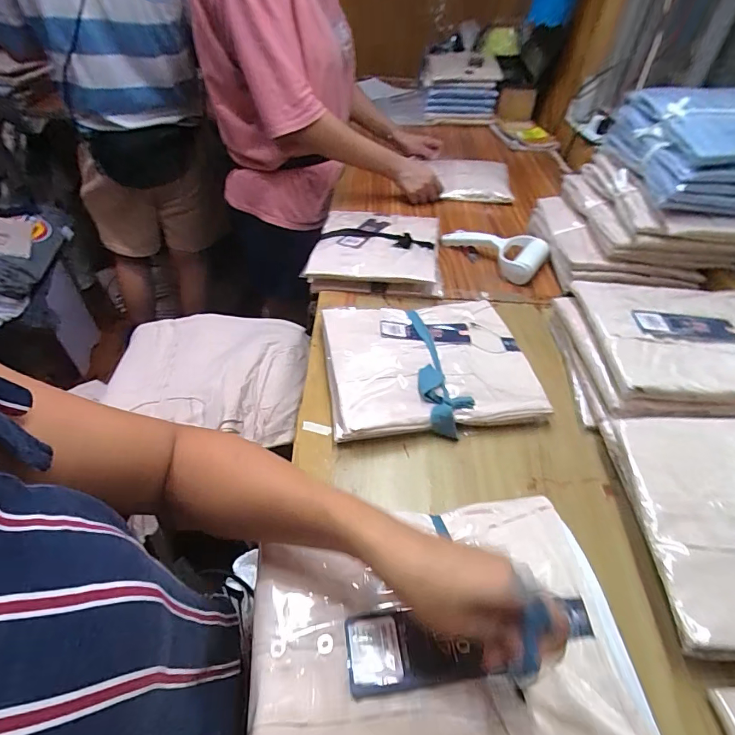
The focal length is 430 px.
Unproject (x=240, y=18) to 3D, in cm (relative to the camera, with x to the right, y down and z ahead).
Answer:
(-20.7, -57.0, 69.5)

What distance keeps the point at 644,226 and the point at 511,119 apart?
3.071ft

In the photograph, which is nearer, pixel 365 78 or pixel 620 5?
pixel 620 5

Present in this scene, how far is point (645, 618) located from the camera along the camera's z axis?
0.379 meters

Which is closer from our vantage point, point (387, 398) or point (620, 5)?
point (387, 398)

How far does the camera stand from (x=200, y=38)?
0.815 meters

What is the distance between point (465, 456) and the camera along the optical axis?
0.488m

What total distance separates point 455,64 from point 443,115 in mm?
157

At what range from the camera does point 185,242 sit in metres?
1.514

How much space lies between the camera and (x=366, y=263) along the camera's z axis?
677 mm

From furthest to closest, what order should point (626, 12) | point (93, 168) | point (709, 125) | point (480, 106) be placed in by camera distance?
1. point (480, 106)
2. point (93, 168)
3. point (626, 12)
4. point (709, 125)

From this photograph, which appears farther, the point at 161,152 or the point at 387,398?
the point at 161,152

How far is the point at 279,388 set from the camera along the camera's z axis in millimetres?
815

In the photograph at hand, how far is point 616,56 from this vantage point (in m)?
1.110

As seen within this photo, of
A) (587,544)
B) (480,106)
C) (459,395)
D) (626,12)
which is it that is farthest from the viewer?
(480,106)

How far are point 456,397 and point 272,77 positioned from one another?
64.9 cm

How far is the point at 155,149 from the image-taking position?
116.3 centimetres

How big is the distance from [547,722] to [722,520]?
0.247m

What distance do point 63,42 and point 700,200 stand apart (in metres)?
1.343

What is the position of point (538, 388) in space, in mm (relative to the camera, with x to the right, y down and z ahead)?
(212, 26, 528)

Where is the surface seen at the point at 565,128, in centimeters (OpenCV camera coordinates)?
(59.5, -72.0, 128.2)

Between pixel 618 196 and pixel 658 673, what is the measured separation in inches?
25.53

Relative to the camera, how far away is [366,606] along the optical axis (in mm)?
302
